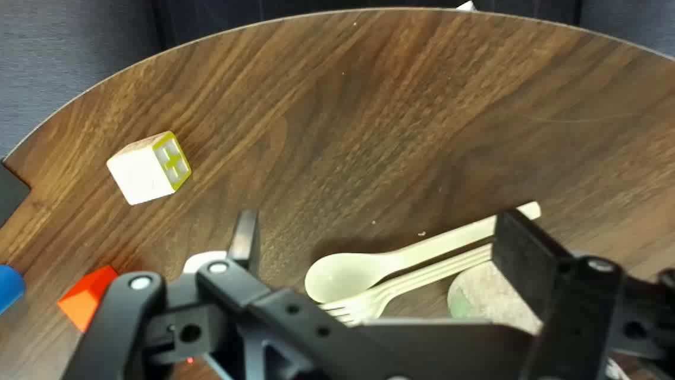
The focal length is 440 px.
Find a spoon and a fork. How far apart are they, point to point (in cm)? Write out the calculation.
Spoon: pixel (343, 273), depth ≈ 27.6 cm
Fork: pixel (361, 307), depth ≈ 27.6 cm
Gap across the image ≈ 2.4 cm
Depth gap = 27.6 - 27.6 = 0.0 cm
Total distance = sqrt(gap across the image^2 + depth gap^2) = sqrt(2.4^2 + 0.0^2) = 2.4 cm
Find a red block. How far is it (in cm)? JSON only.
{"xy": [78, 303], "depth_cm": 29.7}
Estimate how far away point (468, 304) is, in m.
0.258
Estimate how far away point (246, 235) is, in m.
0.134
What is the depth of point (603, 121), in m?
0.229
